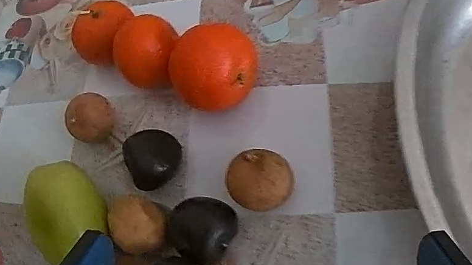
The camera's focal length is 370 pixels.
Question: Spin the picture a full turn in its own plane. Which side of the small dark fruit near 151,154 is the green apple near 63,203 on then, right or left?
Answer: Left.

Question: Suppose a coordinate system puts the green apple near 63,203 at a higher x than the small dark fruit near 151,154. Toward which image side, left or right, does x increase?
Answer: Left.

